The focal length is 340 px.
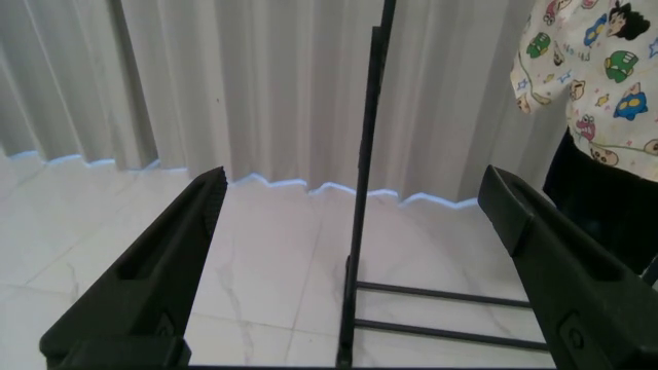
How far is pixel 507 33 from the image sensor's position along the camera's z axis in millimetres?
1048

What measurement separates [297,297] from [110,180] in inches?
38.94

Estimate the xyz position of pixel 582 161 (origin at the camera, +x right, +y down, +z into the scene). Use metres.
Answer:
(0.594, -0.057, 0.770)

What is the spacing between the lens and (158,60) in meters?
1.235

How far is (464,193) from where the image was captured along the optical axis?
137.8 cm

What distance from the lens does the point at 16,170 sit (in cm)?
142.1

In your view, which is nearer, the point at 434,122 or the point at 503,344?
the point at 503,344

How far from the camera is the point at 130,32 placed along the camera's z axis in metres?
1.185

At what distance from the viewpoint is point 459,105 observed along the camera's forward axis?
1192mm

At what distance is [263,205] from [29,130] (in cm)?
109.9

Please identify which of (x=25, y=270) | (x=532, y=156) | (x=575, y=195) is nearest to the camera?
(x=575, y=195)

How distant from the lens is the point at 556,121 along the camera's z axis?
117.2cm

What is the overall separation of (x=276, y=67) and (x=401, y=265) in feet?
2.673

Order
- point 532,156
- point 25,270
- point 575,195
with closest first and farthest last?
point 575,195 → point 25,270 → point 532,156

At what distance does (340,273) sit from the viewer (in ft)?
3.574

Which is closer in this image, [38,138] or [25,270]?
[25,270]

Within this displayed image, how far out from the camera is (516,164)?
1.282 metres

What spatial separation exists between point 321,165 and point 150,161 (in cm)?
79.7

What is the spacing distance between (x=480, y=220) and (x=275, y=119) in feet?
2.975

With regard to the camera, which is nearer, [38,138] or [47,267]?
[47,267]

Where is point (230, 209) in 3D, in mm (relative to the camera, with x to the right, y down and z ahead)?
(-370, 89, 1304)

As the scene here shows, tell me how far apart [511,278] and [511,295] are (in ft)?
0.243

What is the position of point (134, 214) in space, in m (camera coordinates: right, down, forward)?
(-0.720, 0.105, 1.251)
